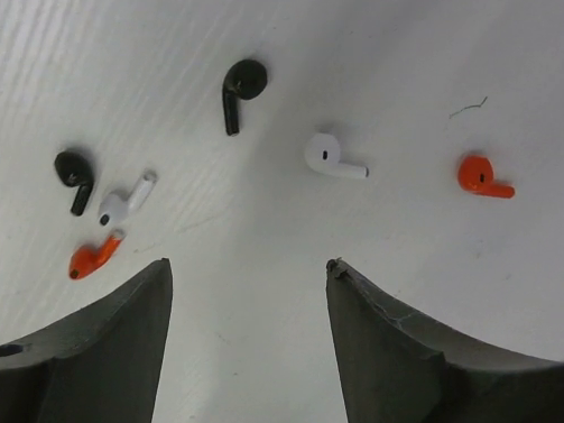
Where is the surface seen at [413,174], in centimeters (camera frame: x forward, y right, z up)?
(20.9, 6.1, 1.7)

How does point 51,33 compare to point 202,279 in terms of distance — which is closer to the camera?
point 51,33

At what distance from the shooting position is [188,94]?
181mm

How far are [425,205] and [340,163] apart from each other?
1.99 inches

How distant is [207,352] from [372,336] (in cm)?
18.8

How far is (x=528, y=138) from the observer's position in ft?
0.673

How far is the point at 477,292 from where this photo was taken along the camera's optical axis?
0.251 meters

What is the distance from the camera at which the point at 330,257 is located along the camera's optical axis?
231 millimetres

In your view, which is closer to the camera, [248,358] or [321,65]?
[321,65]

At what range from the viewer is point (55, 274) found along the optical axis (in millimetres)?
222

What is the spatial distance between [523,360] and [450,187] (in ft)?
0.502

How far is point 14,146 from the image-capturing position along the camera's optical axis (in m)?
0.185

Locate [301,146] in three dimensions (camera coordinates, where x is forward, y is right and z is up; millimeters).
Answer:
(197, 8, 29)

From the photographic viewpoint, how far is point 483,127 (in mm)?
200

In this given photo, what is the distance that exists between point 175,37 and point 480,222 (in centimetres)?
17.0

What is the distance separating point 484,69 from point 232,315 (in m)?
0.174

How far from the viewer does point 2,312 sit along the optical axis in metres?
0.233

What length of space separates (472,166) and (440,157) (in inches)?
0.58

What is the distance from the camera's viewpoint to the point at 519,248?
237mm

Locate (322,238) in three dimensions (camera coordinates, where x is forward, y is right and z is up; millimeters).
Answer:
(224, 20, -14)

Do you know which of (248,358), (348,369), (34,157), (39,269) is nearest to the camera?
(348,369)

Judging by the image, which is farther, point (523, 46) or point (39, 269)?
point (39, 269)

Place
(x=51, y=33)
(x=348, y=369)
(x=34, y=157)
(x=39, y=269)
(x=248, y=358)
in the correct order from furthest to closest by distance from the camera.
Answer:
1. (x=248, y=358)
2. (x=39, y=269)
3. (x=34, y=157)
4. (x=51, y=33)
5. (x=348, y=369)
